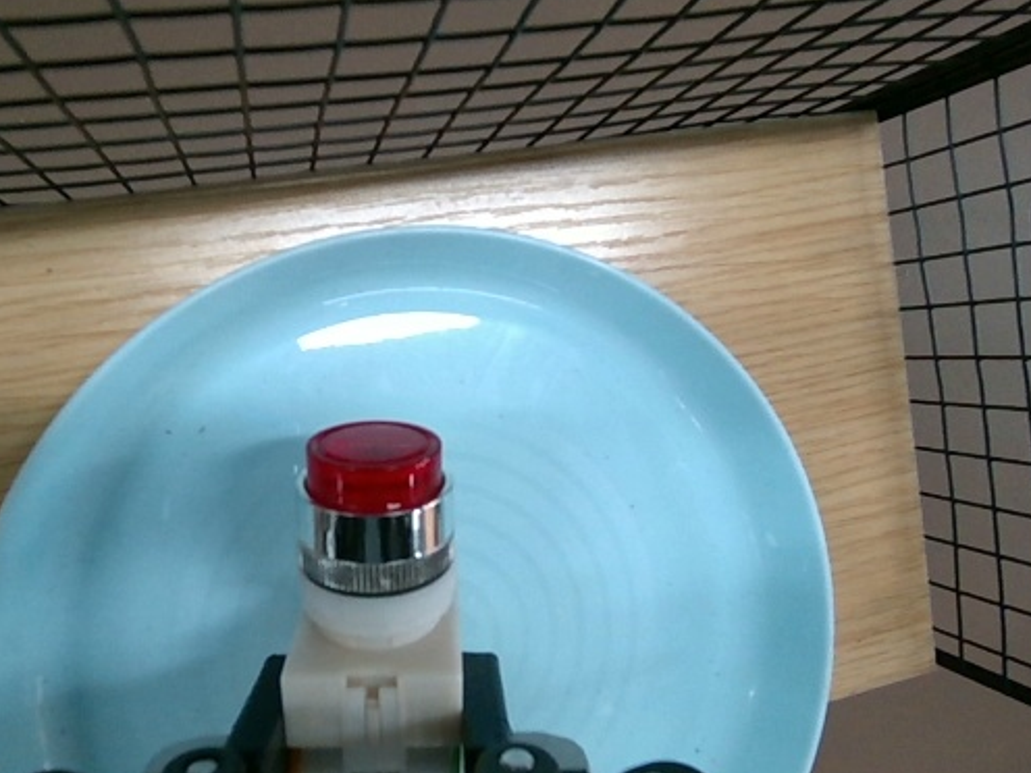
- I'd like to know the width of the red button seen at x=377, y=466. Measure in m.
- 0.022 metres
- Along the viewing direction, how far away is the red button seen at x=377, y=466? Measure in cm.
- 13.2 centimetres
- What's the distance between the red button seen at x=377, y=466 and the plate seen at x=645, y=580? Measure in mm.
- 99 millimetres
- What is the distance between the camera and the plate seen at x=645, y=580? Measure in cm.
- 20.1 centimetres
